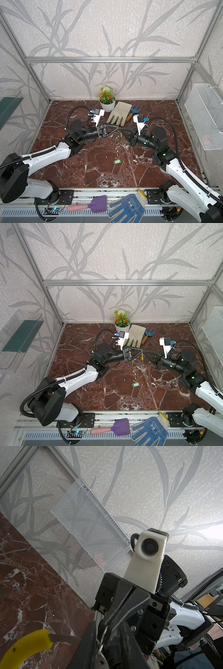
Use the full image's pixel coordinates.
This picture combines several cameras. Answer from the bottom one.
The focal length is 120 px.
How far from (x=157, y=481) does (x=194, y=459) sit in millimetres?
172

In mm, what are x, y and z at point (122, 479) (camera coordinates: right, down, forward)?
(49, -343, 587)

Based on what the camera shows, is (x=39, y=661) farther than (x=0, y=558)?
No

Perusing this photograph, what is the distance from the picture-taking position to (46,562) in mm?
601

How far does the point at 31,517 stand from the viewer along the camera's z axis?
626 millimetres

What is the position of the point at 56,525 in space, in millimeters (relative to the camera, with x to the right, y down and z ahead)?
(-281, -153, 635)

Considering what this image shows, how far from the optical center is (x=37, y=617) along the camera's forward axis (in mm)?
391

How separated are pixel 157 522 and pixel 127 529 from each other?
0.153 metres

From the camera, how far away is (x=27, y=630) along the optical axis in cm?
34.6

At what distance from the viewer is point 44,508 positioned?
0.616 m

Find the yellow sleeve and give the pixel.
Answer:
(23, 646)

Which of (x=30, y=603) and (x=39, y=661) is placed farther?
(x=30, y=603)

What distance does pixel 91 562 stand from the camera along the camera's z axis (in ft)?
2.228

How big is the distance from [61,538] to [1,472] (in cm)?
35.9

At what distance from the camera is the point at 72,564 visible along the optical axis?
0.680 meters

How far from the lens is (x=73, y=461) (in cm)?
57.2

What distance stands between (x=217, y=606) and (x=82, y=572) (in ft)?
2.472

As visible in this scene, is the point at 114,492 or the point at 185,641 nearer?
the point at 185,641
